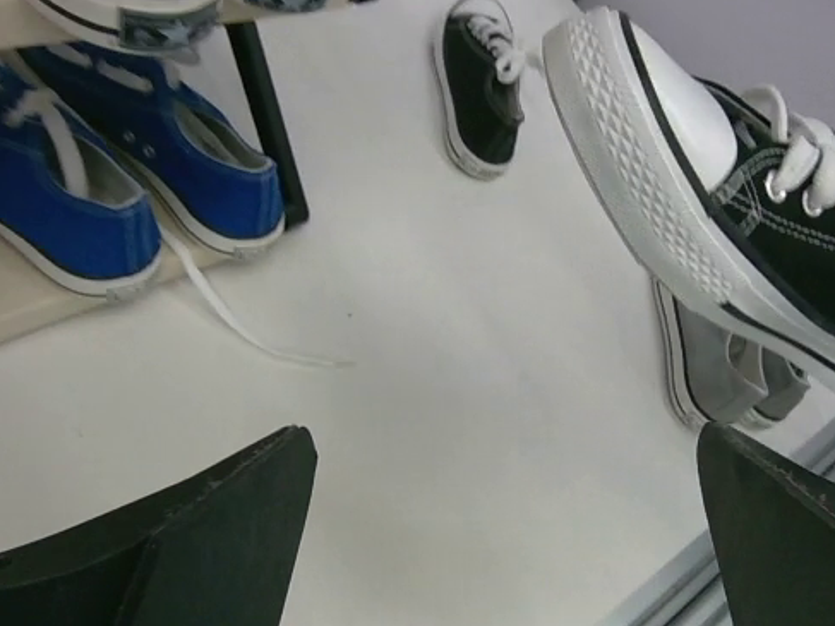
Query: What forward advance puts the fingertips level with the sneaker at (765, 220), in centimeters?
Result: 8.6
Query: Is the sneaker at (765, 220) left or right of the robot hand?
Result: right
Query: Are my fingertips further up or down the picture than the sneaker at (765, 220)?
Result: down
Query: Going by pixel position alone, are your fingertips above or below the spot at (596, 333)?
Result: below
